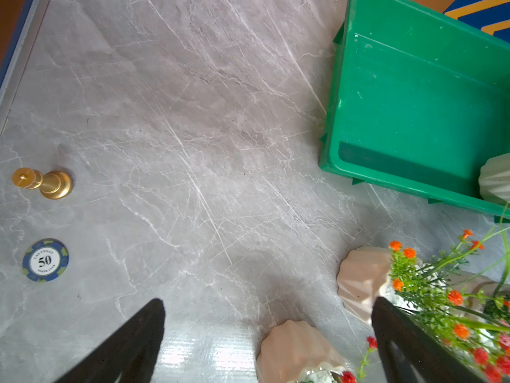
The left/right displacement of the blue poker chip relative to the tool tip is 0.24 m left.
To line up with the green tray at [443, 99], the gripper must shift right.
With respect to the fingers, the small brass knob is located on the left.
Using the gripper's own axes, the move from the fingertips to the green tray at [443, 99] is 0.29 m right, 0.05 m up and 0.32 m forward.
